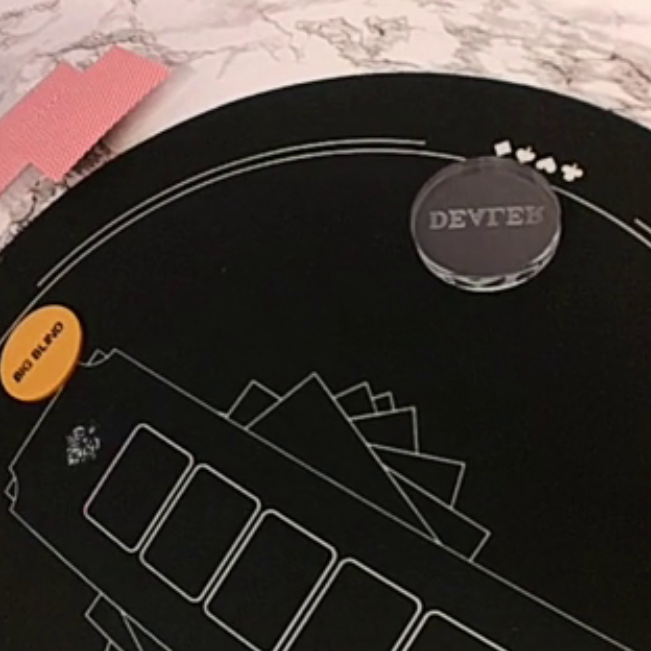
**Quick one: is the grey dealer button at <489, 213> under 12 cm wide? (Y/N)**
Y.

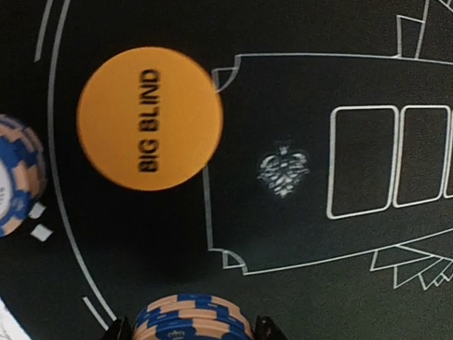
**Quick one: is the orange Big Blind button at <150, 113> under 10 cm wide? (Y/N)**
Y.

